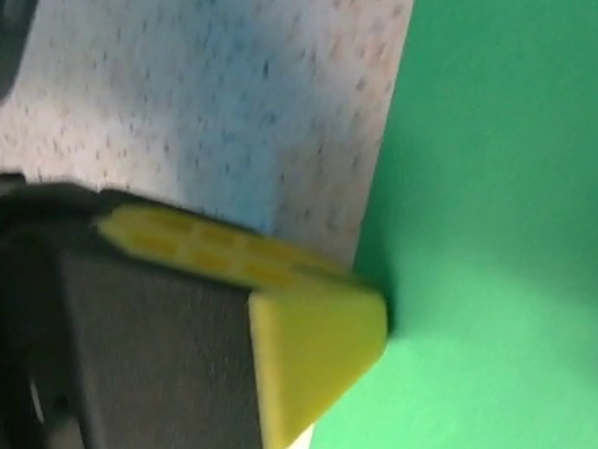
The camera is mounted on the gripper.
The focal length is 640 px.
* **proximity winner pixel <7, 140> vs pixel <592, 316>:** pixel <592, 316>
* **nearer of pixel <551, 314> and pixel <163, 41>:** pixel <551, 314>
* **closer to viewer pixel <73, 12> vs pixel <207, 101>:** pixel <207, 101>
